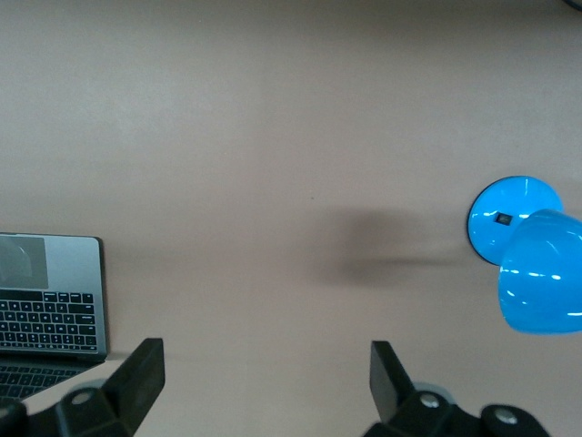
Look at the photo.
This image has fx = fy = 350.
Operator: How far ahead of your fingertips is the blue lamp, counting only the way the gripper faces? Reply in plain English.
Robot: In the pointing direction, the distance still to close between the jaws and the blue lamp is 154 millimeters.
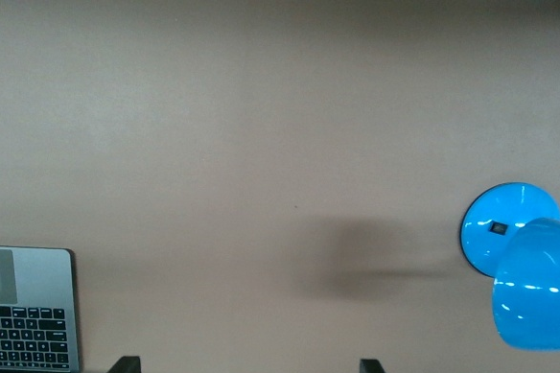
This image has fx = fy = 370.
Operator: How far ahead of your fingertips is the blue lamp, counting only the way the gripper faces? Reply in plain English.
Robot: In the pointing direction, the distance still to close between the jaws and the blue lamp is 151 millimeters.
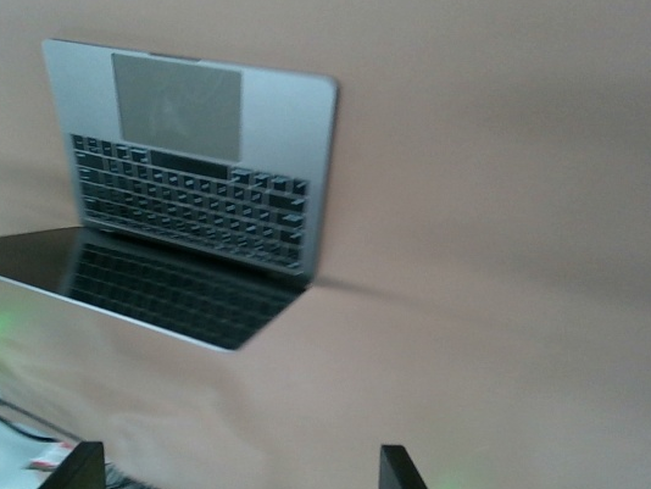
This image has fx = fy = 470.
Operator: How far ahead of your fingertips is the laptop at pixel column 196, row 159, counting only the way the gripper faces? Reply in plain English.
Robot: In the pointing direction, the distance still to close between the jaws and the laptop is 327 millimeters.
